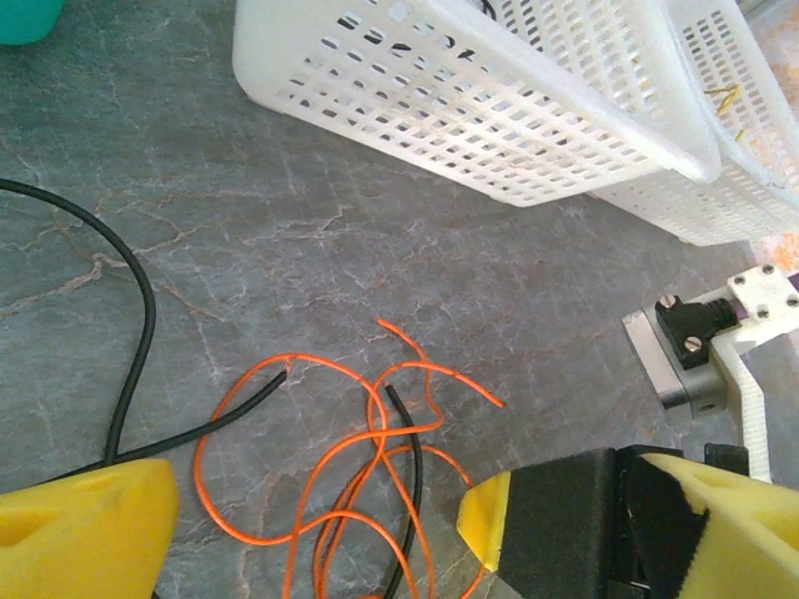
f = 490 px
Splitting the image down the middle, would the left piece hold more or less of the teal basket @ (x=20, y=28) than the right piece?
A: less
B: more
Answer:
B
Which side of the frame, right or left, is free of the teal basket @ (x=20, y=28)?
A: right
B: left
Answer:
A
